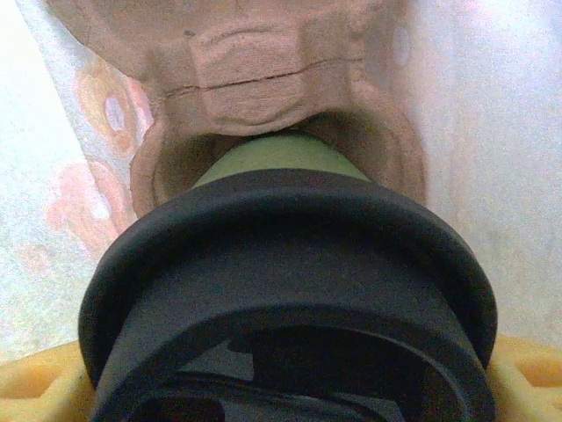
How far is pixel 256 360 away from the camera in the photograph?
0.216 ft

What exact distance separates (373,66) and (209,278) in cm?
11.8

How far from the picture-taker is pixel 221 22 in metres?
0.123

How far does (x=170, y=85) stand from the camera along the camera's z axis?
0.133 meters

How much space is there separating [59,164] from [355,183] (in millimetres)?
157

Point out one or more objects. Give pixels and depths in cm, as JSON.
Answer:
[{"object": "lidded cup", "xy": [290, 264], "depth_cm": 5.3}, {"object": "brown pulp carrier tray", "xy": [255, 75], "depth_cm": 12.4}]

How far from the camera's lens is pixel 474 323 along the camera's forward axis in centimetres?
7.1

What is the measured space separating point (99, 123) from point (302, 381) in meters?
0.141

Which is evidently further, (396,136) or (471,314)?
(396,136)

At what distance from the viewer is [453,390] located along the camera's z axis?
62 millimetres

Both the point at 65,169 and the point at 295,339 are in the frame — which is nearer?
the point at 295,339

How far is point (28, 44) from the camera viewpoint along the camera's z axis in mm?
137

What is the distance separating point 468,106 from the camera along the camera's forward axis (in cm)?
14.7

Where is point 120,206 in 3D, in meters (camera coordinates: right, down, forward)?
(-0.083, -0.002, 0.173)

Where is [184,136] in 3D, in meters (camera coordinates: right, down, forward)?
(-0.041, -0.031, 0.142)

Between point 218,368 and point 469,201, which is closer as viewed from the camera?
point 218,368

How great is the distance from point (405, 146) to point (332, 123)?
0.031 metres

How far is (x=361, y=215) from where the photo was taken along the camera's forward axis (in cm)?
6.0
